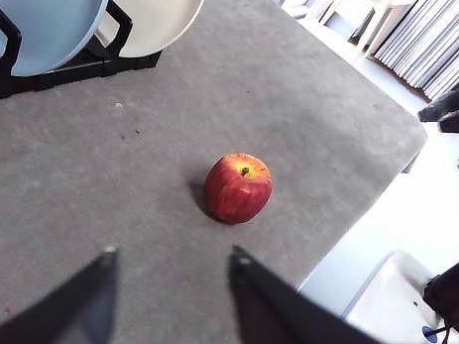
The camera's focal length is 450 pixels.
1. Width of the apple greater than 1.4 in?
Yes
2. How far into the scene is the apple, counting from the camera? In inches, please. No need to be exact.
18 in
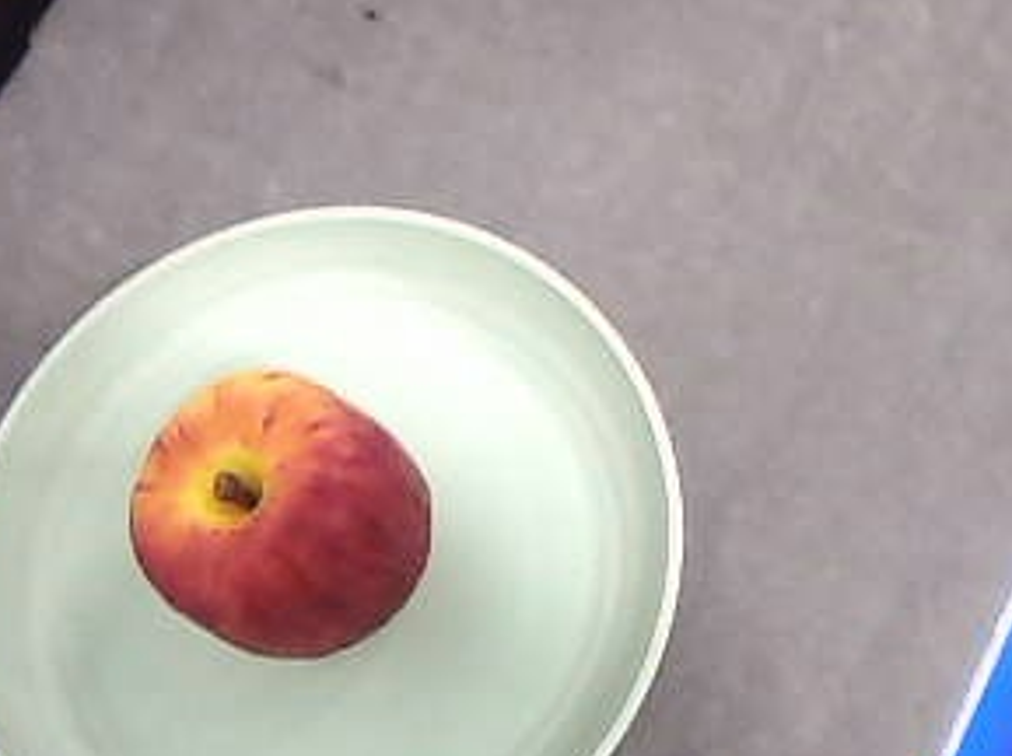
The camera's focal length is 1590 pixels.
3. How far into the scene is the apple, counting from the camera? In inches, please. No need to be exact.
16 in
